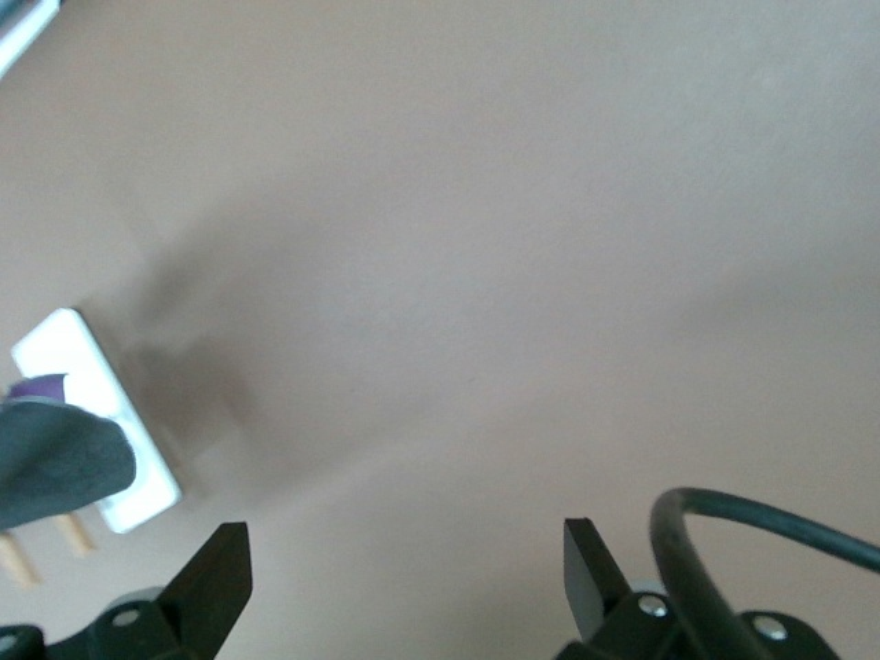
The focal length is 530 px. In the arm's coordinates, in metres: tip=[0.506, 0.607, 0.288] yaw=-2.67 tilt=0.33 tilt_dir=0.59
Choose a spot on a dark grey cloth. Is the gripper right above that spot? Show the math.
Dark grey cloth: at (65, 457)
Where the gripper would land: (538, 354)
Offset right in the picture: about -0.312 m
Offset up in the picture: about -0.057 m
Picture right, in the arm's axes = (cos(yaw), sin(yaw)) = (cos(-2.67), sin(-2.67)) = (-0.891, -0.454)
Picture up, in the arm's axes = (-sin(yaw), cos(yaw)) = (0.454, -0.891)
Move = offset right * picture right + offset up * picture up = -0.312 * (-0.891, -0.454) + (-0.057) * (0.454, -0.891) = (0.252, 0.192) m
Target = tip + move = (0.506, 0.607) + (0.252, 0.192) = (0.758, 0.799) m
Distance to move = sqrt(0.252^2 + 0.192^2) = 0.317 m
Lined up (within 0.02 m)? 0.317 >= 0.02, so no
